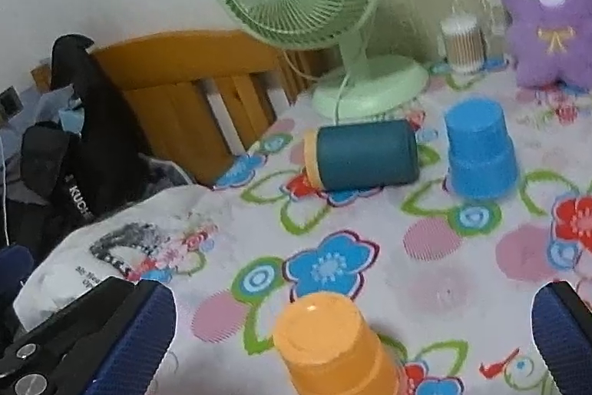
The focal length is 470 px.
Turn the image a quarter turn counterclockwise. Which of the teal cup at <361, 154> or the orange cup at <338, 364> would then be further left?
the teal cup

Which of the orange cup at <338, 364> or the teal cup at <361, 154> sits with a smaller gap to the image's lower border?
the orange cup

